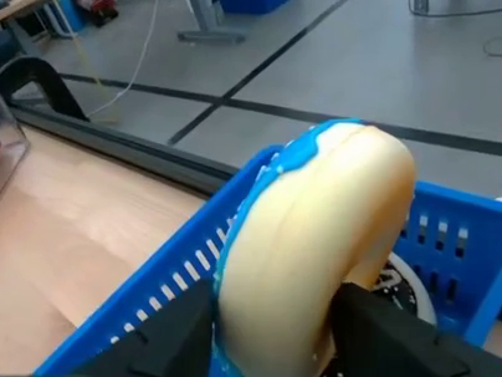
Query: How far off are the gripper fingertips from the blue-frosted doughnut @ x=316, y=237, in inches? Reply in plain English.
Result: The blue-frosted doughnut @ x=316, y=237 is located 1.2 inches from the end effector's fingertips.
